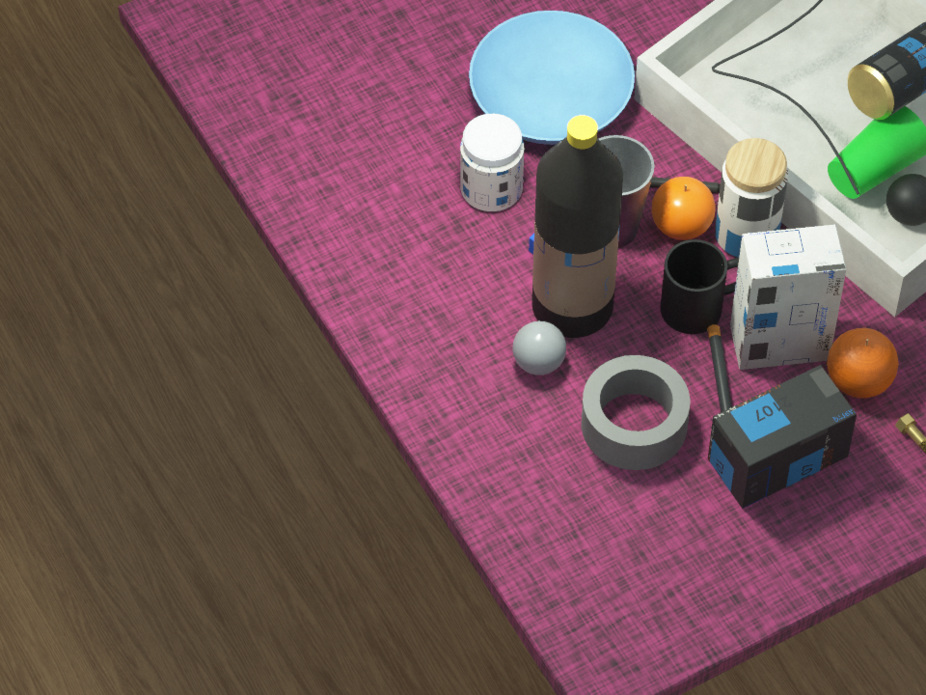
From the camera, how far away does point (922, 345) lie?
10.696ft

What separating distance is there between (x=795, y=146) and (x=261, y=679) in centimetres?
111.2

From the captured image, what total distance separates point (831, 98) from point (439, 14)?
459 mm

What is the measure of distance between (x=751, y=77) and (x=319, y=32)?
1.623ft

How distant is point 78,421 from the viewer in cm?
425.2

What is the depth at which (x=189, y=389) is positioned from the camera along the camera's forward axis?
14.046 ft

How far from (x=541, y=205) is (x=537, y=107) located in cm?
35.0

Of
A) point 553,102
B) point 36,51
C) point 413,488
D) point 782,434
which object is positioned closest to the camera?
point 782,434

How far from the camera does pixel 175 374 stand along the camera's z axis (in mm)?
4295

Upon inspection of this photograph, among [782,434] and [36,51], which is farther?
[36,51]

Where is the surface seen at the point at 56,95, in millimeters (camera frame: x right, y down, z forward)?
(-607, -377, 4567)

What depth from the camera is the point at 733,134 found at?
10.893 feet

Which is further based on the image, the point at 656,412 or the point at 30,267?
the point at 30,267

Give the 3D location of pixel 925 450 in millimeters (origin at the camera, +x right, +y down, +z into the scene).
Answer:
(480, 107, 3175)

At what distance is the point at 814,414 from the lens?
10.208 ft

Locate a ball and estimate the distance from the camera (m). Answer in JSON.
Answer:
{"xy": [908, 200], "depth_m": 3.300}

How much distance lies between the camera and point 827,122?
11.221 ft

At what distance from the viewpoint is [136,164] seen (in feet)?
14.75
